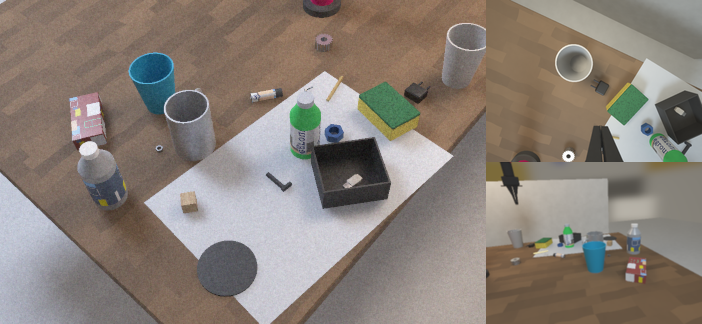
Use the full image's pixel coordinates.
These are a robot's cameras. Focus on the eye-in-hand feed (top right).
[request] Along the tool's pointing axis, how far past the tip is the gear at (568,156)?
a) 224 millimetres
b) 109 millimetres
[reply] a)
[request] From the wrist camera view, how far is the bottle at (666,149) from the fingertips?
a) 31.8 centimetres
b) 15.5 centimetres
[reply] a)
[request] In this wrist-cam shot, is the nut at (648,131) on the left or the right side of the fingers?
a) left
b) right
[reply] b)
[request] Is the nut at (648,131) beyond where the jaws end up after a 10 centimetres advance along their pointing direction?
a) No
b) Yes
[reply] b)
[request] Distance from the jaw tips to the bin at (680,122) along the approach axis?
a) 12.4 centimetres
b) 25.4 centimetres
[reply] b)
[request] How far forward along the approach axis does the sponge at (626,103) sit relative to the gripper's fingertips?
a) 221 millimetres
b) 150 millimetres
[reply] a)
